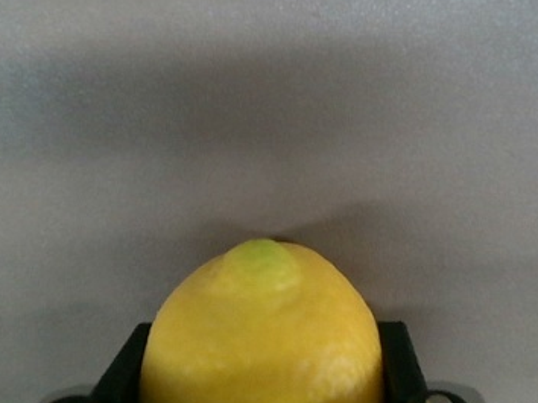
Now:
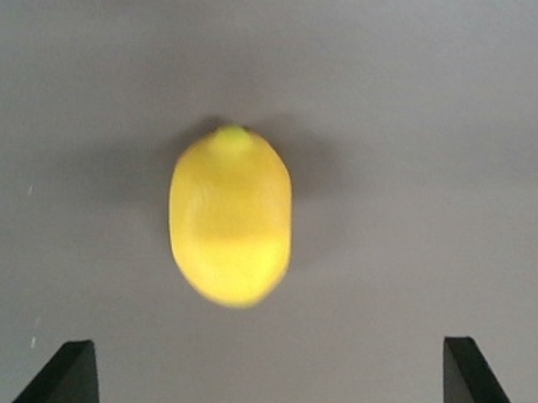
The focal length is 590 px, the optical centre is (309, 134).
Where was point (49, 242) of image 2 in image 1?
out of view
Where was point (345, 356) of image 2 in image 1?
out of view
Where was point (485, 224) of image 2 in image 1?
out of view
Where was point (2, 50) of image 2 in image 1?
out of view
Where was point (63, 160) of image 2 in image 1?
out of view
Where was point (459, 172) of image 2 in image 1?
out of view
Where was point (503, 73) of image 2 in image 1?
out of view
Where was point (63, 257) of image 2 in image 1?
out of view
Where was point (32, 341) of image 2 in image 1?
out of view
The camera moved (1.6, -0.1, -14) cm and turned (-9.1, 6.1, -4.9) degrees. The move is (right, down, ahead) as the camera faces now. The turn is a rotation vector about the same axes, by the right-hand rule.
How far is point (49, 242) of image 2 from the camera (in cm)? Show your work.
In image 1: out of view, so can't triangulate
Depth by eye ≈ 32.3 cm
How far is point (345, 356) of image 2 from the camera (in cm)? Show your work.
In image 1: out of view, so can't triangulate
Depth by eye ≈ 35.3 cm
